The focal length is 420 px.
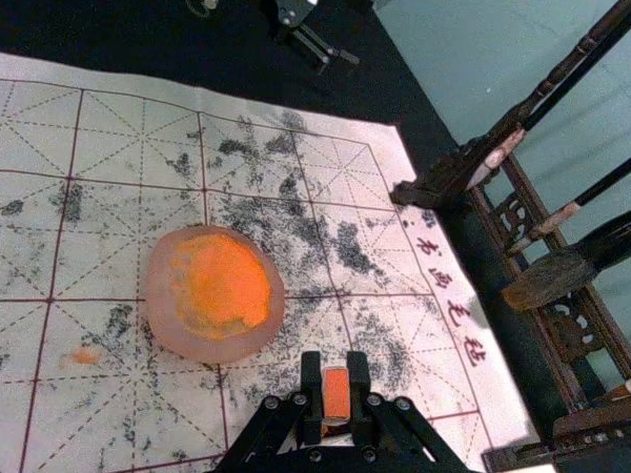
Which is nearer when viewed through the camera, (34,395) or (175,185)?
(34,395)

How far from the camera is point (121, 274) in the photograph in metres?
0.276

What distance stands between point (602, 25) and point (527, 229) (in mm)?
158

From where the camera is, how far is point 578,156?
430 mm

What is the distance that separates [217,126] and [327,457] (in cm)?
35.0

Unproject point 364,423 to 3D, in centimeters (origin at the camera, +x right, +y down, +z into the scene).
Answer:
(1.7, 6.4, 14.3)

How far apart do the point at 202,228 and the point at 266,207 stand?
7.2 cm

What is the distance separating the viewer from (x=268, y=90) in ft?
1.536

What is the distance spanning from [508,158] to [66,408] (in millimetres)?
376

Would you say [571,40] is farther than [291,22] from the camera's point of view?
Yes

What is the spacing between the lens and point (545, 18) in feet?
1.526

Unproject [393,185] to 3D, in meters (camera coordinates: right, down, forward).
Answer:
(0.086, -0.056, 0.456)

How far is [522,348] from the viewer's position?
38.0cm

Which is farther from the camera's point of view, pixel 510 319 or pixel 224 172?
pixel 510 319

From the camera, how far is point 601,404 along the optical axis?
0.275m

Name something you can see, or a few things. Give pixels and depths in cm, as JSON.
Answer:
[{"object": "block", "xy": [338, 394], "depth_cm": 15.0}]

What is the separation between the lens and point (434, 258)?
1.348 ft

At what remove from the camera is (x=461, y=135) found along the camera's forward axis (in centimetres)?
57.0
